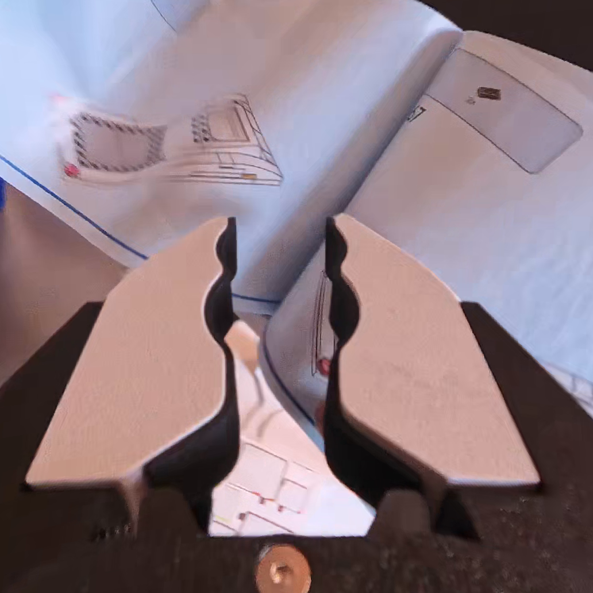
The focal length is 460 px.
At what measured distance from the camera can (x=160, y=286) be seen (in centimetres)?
9.8

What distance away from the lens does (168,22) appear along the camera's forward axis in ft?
0.62

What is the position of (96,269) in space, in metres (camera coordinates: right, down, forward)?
(-0.181, -0.027, 0.414)

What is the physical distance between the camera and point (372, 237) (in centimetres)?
11.5

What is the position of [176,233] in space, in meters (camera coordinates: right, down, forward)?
(-0.046, -0.025, 0.174)

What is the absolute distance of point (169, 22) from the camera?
0.19m

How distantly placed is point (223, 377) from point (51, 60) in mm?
163

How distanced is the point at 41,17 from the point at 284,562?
19.4cm

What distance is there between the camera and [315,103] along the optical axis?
0.17 metres

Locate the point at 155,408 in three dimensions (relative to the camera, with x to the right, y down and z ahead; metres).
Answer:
(-0.022, 0.017, 0.074)

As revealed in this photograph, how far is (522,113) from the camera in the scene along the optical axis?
0.459 ft

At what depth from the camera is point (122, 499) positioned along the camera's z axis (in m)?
0.07

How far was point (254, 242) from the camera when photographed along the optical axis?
17.7 cm

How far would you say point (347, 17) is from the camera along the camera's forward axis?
0.544ft
